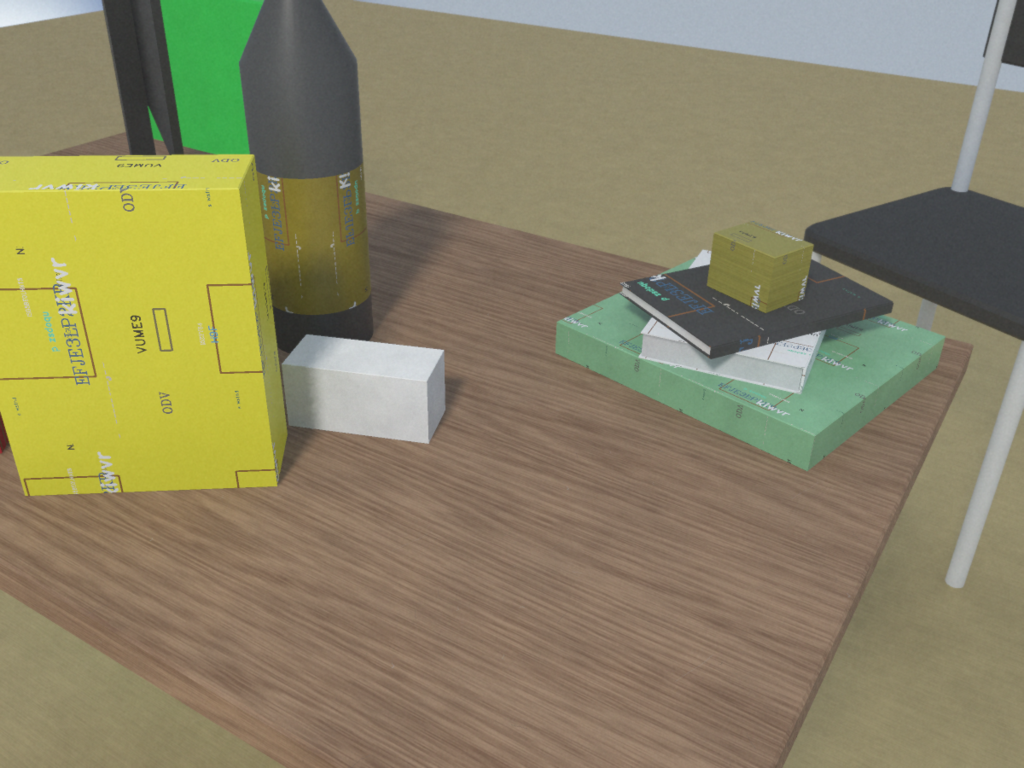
Q1. please estimate depth for the box @ (137, 325)
(Unit: cm) Roughly is fine.
A1. About 59 cm

Q2. Depth of the surface at (200, 642) from the viewer in cm? Roughly is fine.
A2. About 54 cm

Q3. How far do you reckon the block @ (365, 387) is from the surface at (234, 323) in cm? Roughly is fine.
A3. About 13 cm

Q4. I'd like to know how much farther the surface at (1003, 224) is than the surface at (234, 323) from where the camera is. (Unit: cm) Roughly is fine.
A4. About 101 cm

Q5. Which lies at a shorter distance from the camera: the surface at (216, 452) or the surface at (895, 241)?
A5. The surface at (216, 452)

Q6. Distance of the block @ (365, 387) from the lens in cm? Roughly is fine.
A6. About 70 cm

Q7. Guess how far the book @ (743, 323) is from the lens. (Unit: cm) Roughly is fine.
A7. About 75 cm

Q8. What is the distance between the camera and the surface at (130, 194) in cm? Roughly is fine.
A8. About 55 cm

